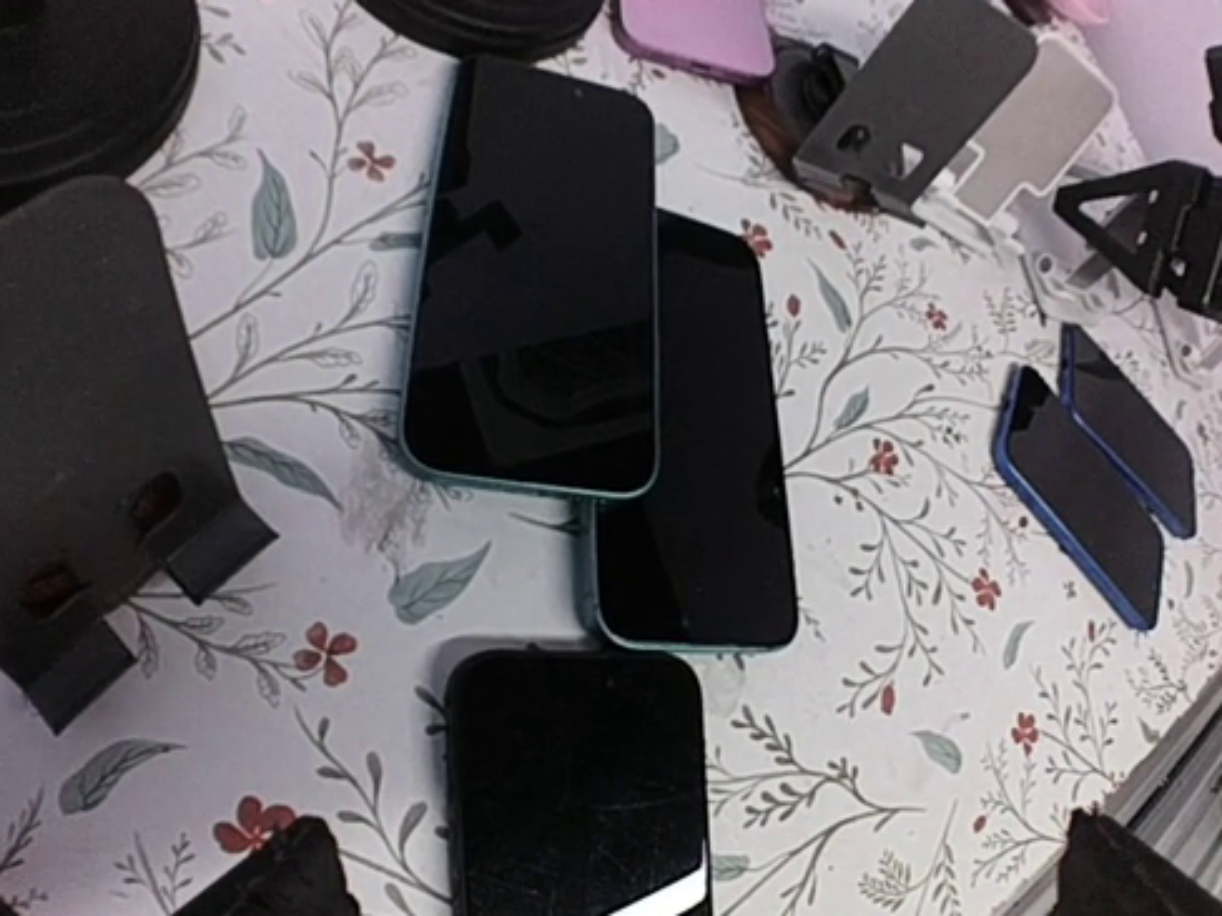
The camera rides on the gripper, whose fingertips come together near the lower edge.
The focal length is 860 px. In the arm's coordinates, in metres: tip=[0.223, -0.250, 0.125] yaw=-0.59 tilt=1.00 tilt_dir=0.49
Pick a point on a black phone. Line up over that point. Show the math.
Black phone: at (578, 857)
Going straight down, the gripper lands at: (406, 815)
Error right in the picture ≈ 0.042 m
Error up in the picture ≈ -0.008 m
Picture right, in the arm's axes = (cos(yaw), sin(yaw)) = (cos(-0.59), sin(-0.59)) = (0.831, -0.556)
Picture up, in the arm's axes = (-sin(yaw), cos(yaw)) = (0.556, 0.831)
Move = error right · picture right + error up · picture up = 0.042 · (0.831, -0.556) + (-0.008) · (0.556, 0.831) = (0.030, -0.030) m
New position = tip + move = (0.223, -0.250) + (0.030, -0.030) = (0.253, -0.280) m
Length of the move = √(0.030² + (-0.030)²) = 0.042 m
Lined up already (within 0.02 m)? 0.042 ≥ 0.02, so no
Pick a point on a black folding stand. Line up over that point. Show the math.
Black folding stand: at (56, 430)
Going straight down, the gripper lands at: (406, 815)
Error right in the picture ≈ -0.088 m
Error up in the picture ≈ 0.058 m
Picture right, in the arm's axes = (cos(yaw), sin(yaw)) = (cos(-0.59), sin(-0.59)) = (0.831, -0.556)
Picture up, in the arm's axes = (-sin(yaw), cos(yaw)) = (0.556, 0.831)
Move = error right · picture right + error up · picture up = -0.088 · (0.831, -0.556) + 0.058 · (0.556, 0.831) = (-0.041, 0.097) m
New position = tip + move = (0.223, -0.250) + (-0.041, 0.097) = (0.182, -0.153) m
Length of the move = √((-0.041)² + 0.097²) = 0.105 m
Lined up already (within 0.02 m)? 0.105 ≥ 0.02, so no
